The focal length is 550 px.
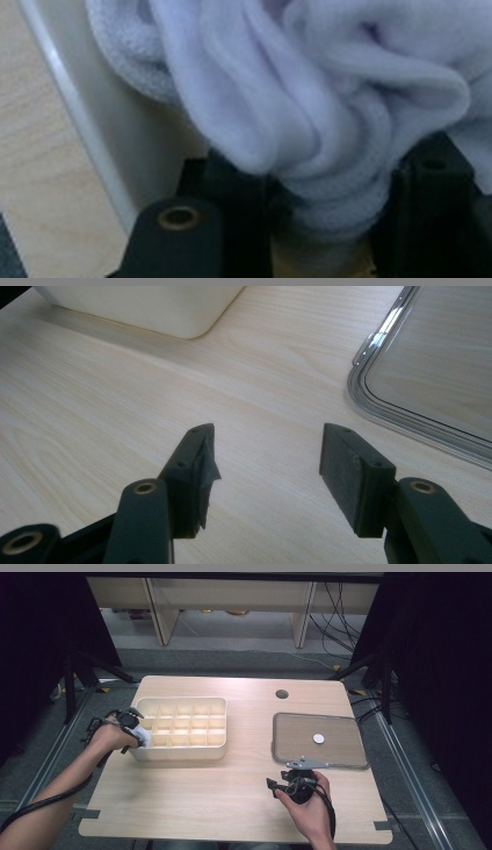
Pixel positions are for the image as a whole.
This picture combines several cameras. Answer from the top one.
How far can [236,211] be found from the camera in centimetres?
7.6

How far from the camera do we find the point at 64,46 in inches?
3.20

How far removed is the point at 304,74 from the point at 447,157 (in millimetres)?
24

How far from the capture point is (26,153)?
164 millimetres

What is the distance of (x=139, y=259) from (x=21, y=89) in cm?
11.6

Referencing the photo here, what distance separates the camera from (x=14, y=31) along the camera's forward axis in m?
0.16

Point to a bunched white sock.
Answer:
(341, 54)

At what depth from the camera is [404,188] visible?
76mm

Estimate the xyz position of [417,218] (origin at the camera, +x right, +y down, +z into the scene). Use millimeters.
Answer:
(24, 11, 76)

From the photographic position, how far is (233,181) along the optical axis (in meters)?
0.08

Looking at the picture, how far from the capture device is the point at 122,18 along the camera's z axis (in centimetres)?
8.1

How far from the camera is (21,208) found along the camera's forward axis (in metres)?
0.17

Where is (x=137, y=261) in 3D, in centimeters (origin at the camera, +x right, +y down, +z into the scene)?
(-1.2, 1.4, 6.3)
